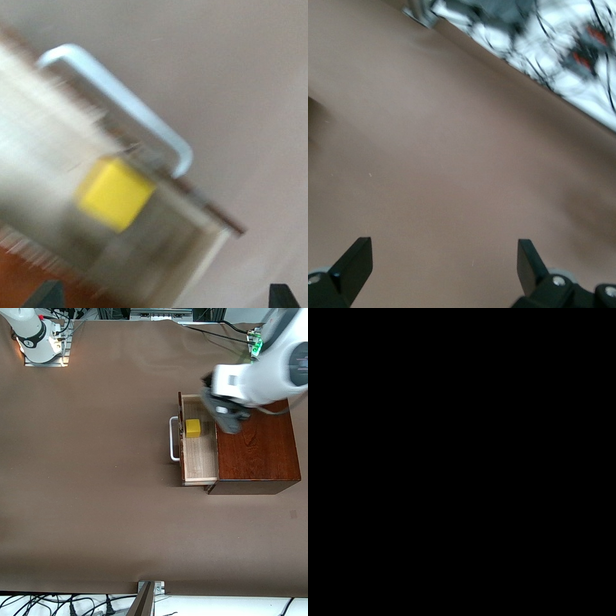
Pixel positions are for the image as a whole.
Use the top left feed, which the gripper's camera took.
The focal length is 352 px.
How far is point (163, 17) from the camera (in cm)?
48.5
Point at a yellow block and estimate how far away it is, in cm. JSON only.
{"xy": [114, 196], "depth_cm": 32.6}
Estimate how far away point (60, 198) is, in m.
0.356
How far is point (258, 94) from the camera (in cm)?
56.4
